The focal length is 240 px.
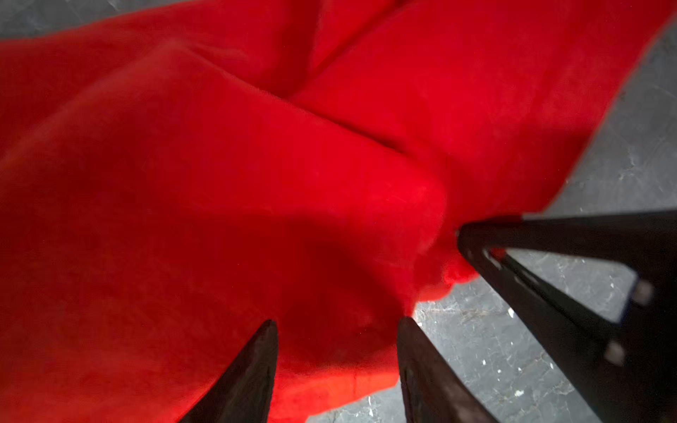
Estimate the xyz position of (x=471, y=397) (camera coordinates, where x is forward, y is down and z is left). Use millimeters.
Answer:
(58, 44, -32)

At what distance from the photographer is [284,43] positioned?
110mm

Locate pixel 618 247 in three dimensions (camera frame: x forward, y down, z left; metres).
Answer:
(0.069, 0.012, -0.082)

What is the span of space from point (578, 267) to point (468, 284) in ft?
0.263

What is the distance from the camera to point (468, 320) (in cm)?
14.2

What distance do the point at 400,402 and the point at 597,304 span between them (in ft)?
0.475

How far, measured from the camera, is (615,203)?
157 millimetres

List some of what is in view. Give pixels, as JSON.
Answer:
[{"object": "red cloth", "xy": [219, 183]}]

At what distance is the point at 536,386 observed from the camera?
149 millimetres

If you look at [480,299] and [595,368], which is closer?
[595,368]

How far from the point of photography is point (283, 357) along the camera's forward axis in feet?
0.384

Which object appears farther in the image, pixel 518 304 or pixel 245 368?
pixel 518 304

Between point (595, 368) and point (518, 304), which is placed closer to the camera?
point (595, 368)

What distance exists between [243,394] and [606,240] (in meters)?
0.113

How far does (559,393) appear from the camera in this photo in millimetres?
152

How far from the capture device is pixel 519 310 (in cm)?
9.5

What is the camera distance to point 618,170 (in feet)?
0.514
